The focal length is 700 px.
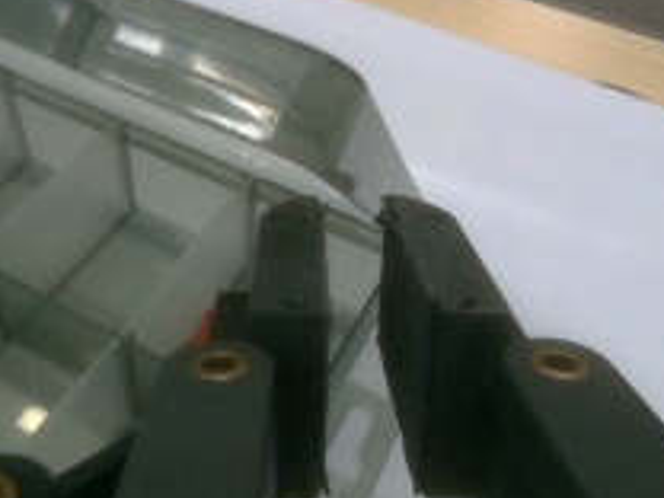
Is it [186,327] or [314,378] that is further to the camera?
[186,327]

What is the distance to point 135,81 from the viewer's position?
0.098m

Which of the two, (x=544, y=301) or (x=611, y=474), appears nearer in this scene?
(x=611, y=474)

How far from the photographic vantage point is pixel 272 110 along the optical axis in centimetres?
9.2

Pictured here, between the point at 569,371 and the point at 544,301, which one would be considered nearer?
the point at 569,371

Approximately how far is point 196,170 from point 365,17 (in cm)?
16.9

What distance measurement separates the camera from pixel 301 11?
1.125 feet

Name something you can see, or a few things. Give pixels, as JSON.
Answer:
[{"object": "clear lid", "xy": [142, 49]}]

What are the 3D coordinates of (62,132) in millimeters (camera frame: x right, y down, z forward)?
(-96, -42, 240)

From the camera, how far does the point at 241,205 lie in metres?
0.202

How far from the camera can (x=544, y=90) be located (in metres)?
0.324

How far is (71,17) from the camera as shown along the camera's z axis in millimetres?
98

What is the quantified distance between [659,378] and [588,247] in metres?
0.054

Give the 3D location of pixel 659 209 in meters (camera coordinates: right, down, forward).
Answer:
(0.129, -0.016, 0.283)

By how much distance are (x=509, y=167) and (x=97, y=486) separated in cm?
25.2

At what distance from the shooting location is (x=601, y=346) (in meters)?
0.237

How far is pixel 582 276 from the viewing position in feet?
0.839

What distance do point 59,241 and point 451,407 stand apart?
16.7 cm
